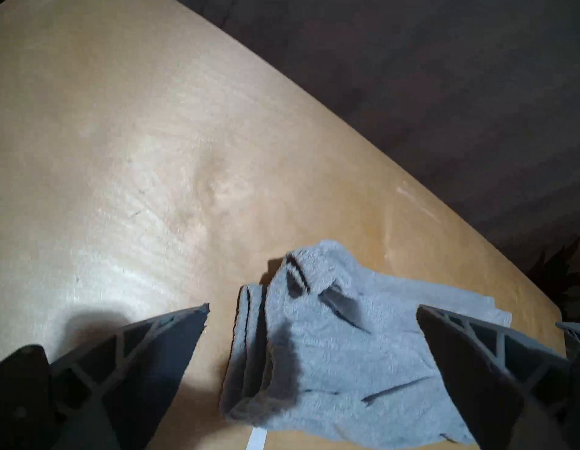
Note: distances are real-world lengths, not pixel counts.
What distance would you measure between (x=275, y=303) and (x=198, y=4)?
2.974ft

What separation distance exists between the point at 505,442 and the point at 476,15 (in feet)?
2.966

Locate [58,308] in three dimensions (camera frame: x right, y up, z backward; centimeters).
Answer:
(-13.9, -4.9, -16.6)

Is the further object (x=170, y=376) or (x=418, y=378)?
(x=418, y=378)

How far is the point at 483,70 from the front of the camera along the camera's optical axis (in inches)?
28.68

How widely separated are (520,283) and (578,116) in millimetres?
639

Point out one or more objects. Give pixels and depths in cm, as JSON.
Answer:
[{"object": "pants", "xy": [333, 372], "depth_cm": 23.9}]

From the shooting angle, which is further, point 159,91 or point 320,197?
point 320,197

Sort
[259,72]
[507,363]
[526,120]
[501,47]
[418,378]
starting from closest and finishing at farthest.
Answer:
[507,363], [418,378], [259,72], [501,47], [526,120]

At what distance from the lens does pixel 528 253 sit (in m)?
1.242

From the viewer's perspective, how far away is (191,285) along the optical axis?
215mm

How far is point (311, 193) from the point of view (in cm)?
30.7

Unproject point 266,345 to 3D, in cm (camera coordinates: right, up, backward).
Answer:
(-1.8, -8.9, -21.8)

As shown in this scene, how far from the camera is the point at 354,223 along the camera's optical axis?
1.071 feet

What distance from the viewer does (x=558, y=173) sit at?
2.981ft

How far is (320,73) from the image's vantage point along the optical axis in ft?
2.889

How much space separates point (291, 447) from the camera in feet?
0.676

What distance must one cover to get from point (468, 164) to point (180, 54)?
41.44 inches
